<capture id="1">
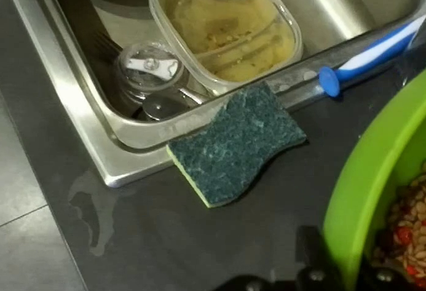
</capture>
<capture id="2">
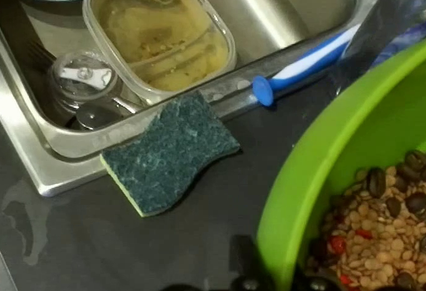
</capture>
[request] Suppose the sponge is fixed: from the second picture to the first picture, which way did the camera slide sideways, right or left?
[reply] left
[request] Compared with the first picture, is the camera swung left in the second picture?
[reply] no
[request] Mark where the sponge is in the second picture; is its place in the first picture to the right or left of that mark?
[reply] right
